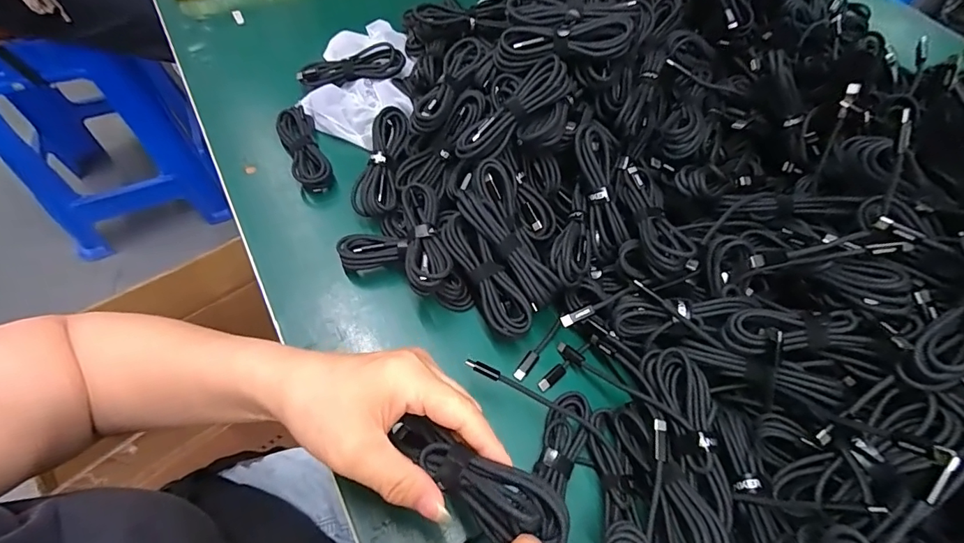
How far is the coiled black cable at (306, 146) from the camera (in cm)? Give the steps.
Edge pixels: (287, 109), (321, 193)
True size ≈ 9.1 cm
Size in pixels = √((321 − 287)² + (193 − 109)²) = 91 px
Focal length ≈ 450 px
Distance = focal length × true size ÷ size in pixels = 450 × 9.1 ÷ 91 = 45.0 cm
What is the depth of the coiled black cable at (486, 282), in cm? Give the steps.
Edge pixels: (440, 217), (525, 333)
True size ≈ 11.6 cm
Size in pixels = √((525 − 440)² + (333 − 217)²) = 144 px
Distance = focal length × true size ÷ size in pixels = 450 × 11.6 ÷ 144 = 36.2 cm
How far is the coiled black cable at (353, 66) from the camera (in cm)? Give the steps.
Edge pixels: (297, 76), (405, 57)
True size ≈ 12.1 cm
Size in pixels = √((405 − 297)² + (76 − 57)²) = 110 px
Distance = focal length × true size ÷ size in pixels = 450 × 12.1 ÷ 110 = 49.5 cm
